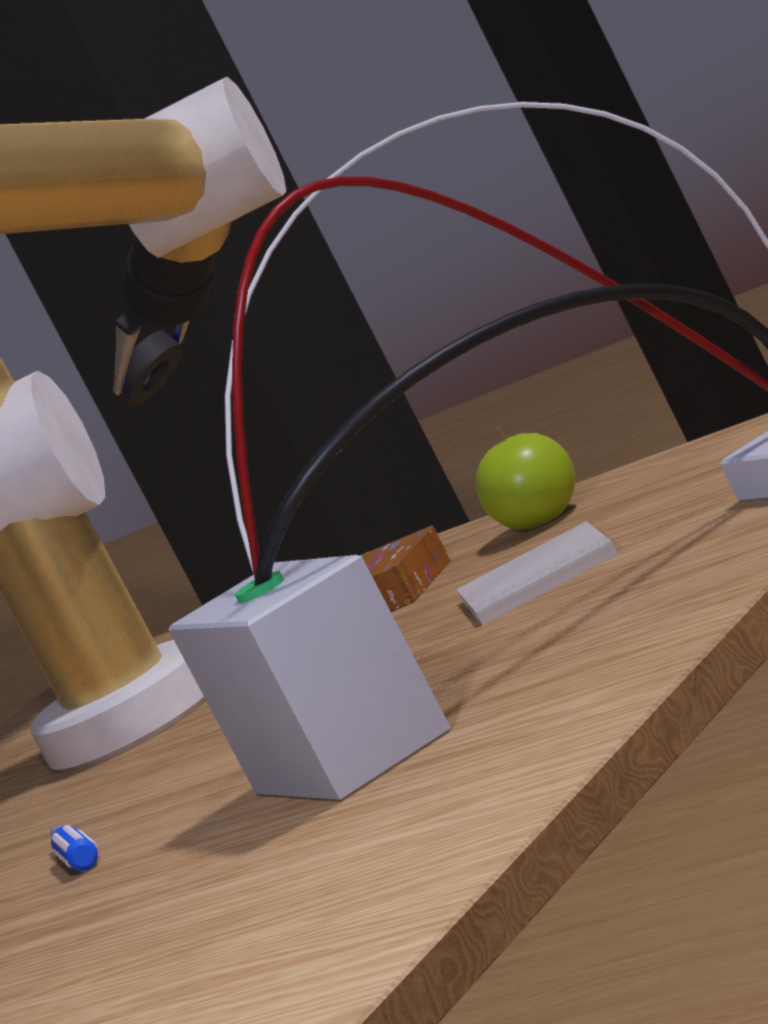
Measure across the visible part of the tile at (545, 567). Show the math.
Physical span ~ 9.6 cm
Endpoints: (468, 608), (604, 536)
Span in pixels = sqrt((604 - 468)**2 + (608 - 536)**2) = 154 px
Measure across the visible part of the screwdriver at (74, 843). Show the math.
Physical span ~ 2.0 cm
Endpoints: (61, 858), (84, 833)
Span in pixels = sqrt((84 - 61)**2 + (858 - 833)**2) = 34 px
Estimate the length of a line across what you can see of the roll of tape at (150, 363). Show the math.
Physical span ~ 6.4 cm
Endpoints: (123, 398), (171, 338)
Span in pixels = sqrt((171 - 123)**2 + (398 - 338)**2) = 77 px
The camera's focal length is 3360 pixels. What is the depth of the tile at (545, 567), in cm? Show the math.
Depth = focal length * physical span / span in pixels = 3360 * 9.6 / 154 = 209.5 cm
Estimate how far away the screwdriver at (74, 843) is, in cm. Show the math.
Depth = focal length * physical span / span in pixels = 3360 * 2.0 / 34 = 197.6 cm
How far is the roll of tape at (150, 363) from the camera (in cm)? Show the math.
Depth = focal length * physical span / span in pixels = 3360 * 6.4 / 77 = 279.3 cm
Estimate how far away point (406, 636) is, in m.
2.138
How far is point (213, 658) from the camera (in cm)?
186.9
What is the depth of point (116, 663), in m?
2.246
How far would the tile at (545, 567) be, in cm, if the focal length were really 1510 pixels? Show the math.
Depth = focal length * physical span / span in pixels = 1510 * 9.6 / 154 = 94.1 cm
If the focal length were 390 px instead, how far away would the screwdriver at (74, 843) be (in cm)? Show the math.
Depth = focal length * physical span / span in pixels = 390 * 2.0 / 34 = 22.9 cm
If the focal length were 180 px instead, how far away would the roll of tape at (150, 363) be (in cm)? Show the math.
Depth = focal length * physical span / span in pixels = 180 * 6.4 / 77 = 15.0 cm
